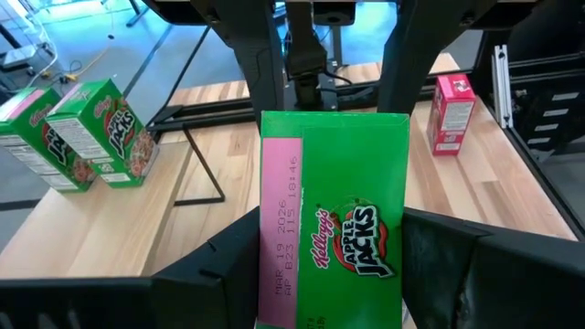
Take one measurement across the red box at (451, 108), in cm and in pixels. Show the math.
Physical span ≈ 13.8 cm
Endpoints: (442, 154), (459, 74)
Span in the image = √((459 − 442)² + (154 − 74)²) = 82 px
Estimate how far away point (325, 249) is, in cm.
8.2
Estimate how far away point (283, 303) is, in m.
0.083
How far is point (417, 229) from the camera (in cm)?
7.6
